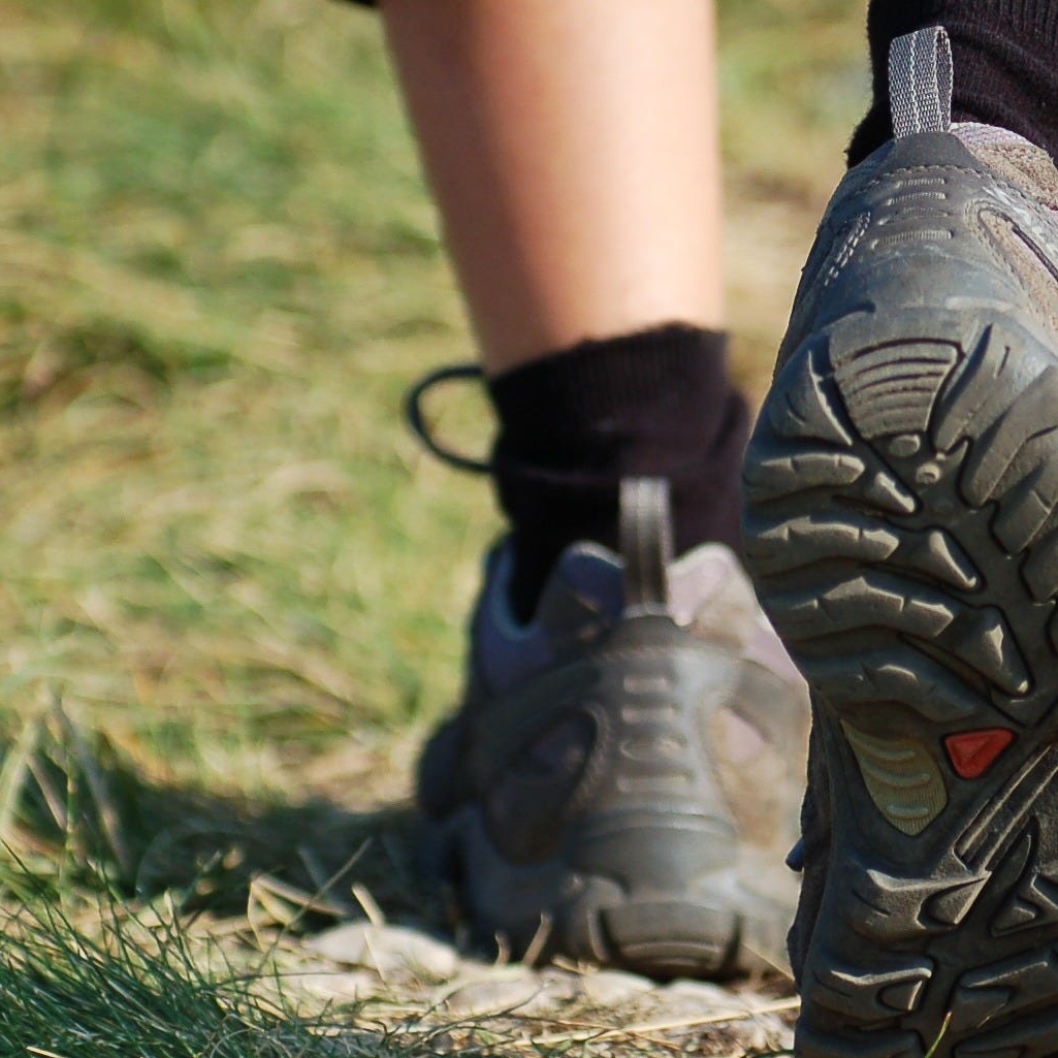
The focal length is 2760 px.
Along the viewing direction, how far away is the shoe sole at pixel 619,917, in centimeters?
66.9 cm.
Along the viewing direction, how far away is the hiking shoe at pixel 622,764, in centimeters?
67.5 cm.
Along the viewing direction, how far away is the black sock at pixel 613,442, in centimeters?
69.3 cm.
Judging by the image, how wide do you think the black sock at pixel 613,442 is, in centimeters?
6.6 cm.
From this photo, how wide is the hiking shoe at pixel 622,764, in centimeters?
9.2 cm.
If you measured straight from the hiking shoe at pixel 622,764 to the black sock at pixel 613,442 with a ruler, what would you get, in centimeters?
8.1 cm.
